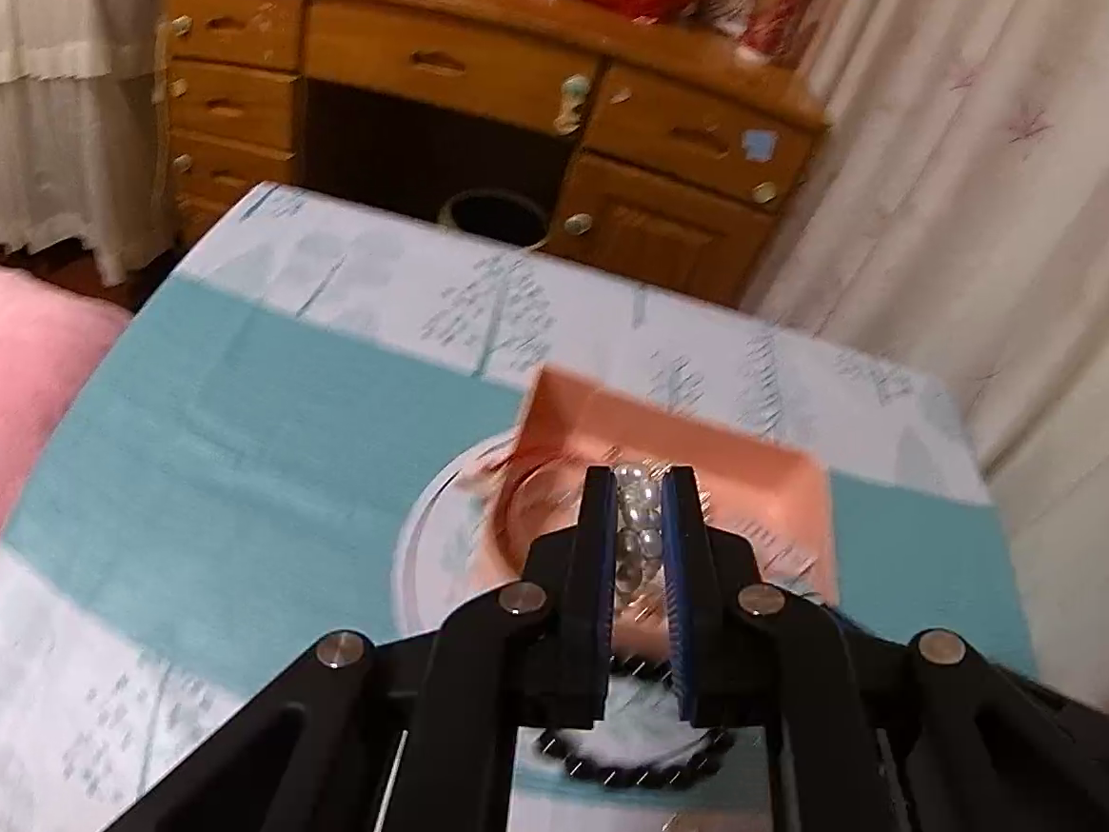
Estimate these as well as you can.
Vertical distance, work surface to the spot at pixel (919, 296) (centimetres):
2.2
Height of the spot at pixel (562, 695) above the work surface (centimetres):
20.4
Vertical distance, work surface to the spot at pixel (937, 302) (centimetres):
3.1
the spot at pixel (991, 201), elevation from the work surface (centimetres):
15.7
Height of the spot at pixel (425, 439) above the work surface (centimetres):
0.0
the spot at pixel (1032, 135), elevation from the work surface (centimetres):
23.9
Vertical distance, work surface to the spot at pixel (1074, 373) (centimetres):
11.6
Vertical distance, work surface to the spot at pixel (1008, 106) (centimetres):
25.1
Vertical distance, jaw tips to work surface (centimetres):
16.8
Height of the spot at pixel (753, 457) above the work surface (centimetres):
3.1
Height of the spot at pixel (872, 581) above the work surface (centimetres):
0.0
